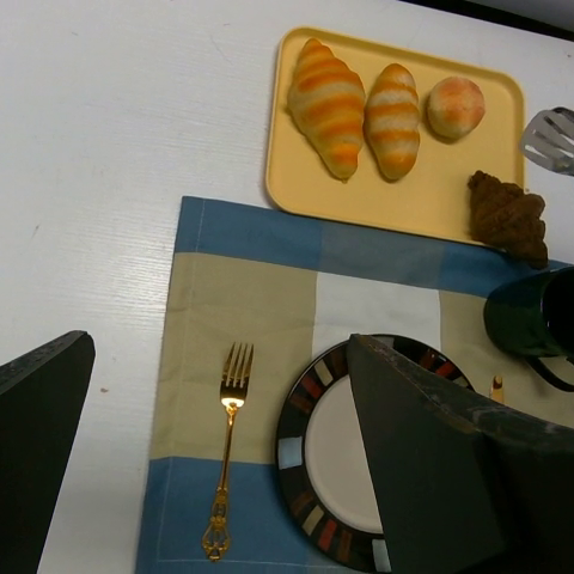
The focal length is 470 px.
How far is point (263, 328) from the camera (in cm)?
47.0
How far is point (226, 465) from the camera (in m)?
0.45
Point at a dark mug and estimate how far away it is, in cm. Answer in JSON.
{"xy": [561, 311], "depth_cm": 48.5}
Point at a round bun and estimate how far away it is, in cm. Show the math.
Location: (455, 102)
Endpoints: (432, 129), (476, 85)
Apparent span = sqrt((476 - 432)^2 + (129 - 85)^2) = 62 px
Physical span ≈ 6.6 cm
Depth = focal length * physical span / apparent span = 470 * 6.6 / 62 = 50.0 cm
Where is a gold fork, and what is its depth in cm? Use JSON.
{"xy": [215, 541], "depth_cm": 43.4}
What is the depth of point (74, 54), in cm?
48.8
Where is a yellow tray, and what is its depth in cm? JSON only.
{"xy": [426, 203], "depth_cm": 52.7}
